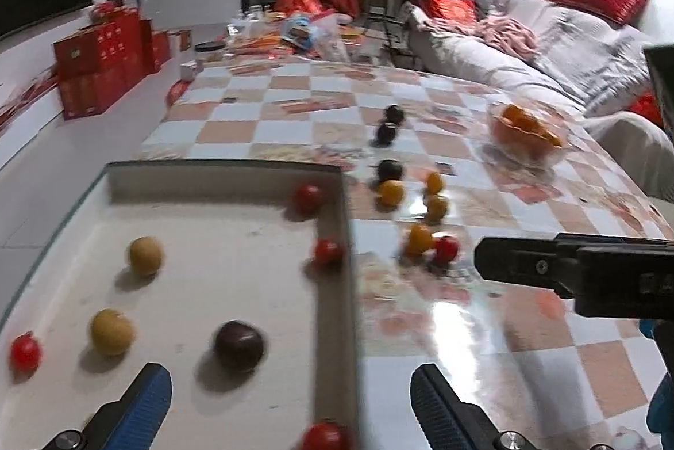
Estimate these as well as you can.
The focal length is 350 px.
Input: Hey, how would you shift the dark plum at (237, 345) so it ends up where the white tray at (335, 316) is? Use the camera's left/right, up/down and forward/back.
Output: 5.3 centimetres right; 1.0 centimetres up; 3.9 centimetres forward
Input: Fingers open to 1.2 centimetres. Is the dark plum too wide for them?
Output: yes
